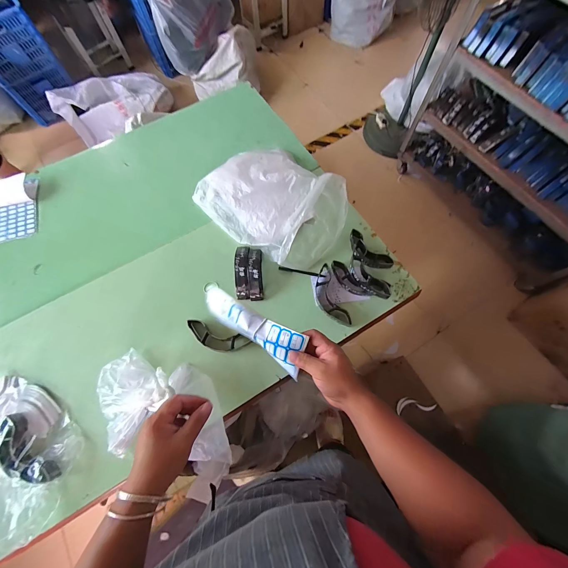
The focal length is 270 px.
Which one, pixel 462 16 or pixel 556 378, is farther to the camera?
pixel 556 378

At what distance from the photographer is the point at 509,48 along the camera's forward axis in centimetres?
100.5

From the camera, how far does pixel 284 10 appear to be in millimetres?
2017

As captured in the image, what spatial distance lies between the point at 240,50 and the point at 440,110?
1.285 m

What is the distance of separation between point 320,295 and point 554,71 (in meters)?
1.122

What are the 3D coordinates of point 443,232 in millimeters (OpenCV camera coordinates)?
(984, -314, 1669)

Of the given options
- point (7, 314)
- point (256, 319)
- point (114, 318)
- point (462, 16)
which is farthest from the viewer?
point (462, 16)

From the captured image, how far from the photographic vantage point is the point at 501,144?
123.2 cm

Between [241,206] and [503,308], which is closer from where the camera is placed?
[241,206]

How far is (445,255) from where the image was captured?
1.670 m

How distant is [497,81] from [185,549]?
5.312 feet

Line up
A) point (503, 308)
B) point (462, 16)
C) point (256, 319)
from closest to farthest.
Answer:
point (256, 319) → point (462, 16) → point (503, 308)

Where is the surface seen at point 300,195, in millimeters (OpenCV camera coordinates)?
(47, -255, 778)

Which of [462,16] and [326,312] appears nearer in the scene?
[326,312]

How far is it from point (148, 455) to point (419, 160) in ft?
6.188

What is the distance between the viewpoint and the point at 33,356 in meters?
0.715

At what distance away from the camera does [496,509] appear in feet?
0.921

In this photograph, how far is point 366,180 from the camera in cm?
186.8

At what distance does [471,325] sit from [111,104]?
2.591 metres

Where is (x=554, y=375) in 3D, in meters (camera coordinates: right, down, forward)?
(1.373, 0.466, 1.376)

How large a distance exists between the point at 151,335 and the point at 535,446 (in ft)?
4.473

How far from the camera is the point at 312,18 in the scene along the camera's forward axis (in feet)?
6.956

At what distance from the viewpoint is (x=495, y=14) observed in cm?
97.9
